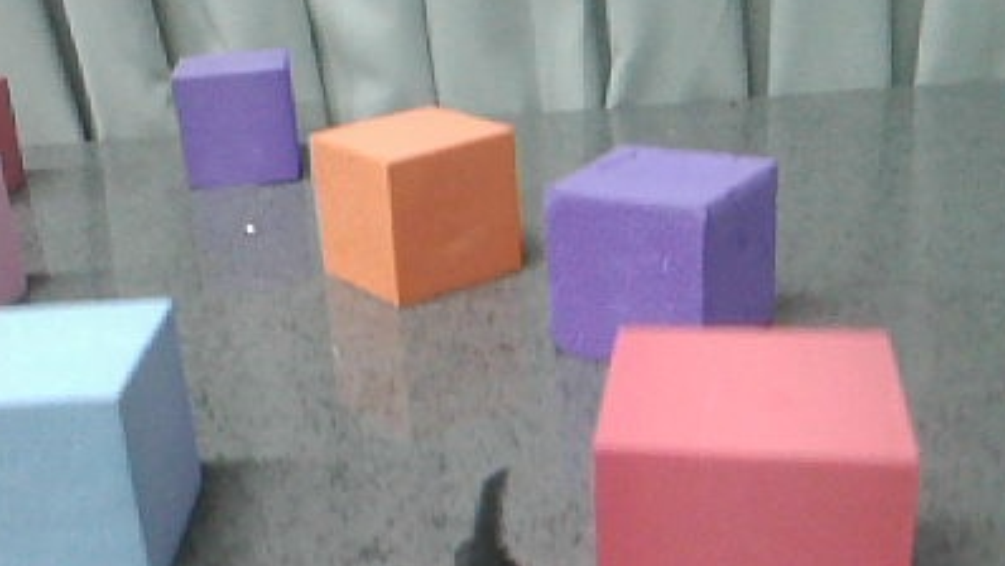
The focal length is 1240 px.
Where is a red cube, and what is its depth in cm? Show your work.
Position in the image: (756, 451)
Edges: (596, 519), (914, 523)
Apparent span = sqrt((914 - 596)^2 + (523 - 519)^2) = 318 px
Actual span: about 6.0 cm
Distance from the camera = focal length * actual span / apparent span = 1240 * 6.0 / 318 = 23.4 cm
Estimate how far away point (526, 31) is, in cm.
76.3
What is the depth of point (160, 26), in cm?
76.9
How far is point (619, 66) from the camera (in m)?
0.757
